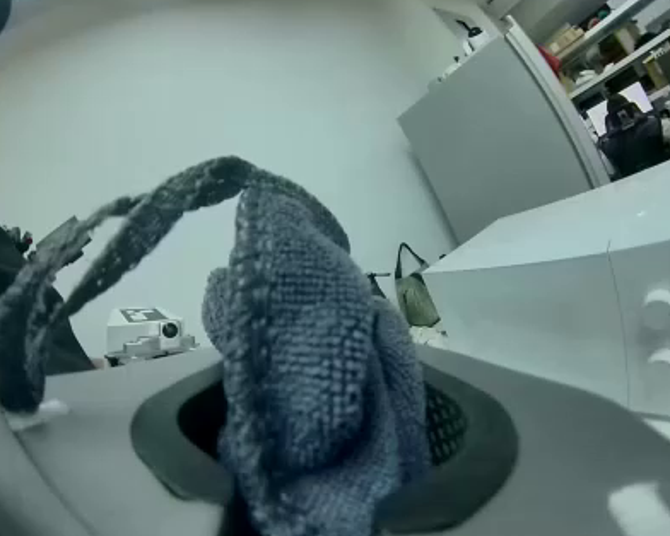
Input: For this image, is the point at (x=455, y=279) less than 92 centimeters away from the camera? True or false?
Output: True.
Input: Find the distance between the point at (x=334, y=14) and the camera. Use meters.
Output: Roughly 0.959 meters.
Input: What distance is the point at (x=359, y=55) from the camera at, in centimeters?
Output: Roughly 98.1 centimeters.
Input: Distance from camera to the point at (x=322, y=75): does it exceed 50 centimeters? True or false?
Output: True.
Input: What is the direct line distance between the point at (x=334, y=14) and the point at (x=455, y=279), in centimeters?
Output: Roughly 145.9 centimeters.
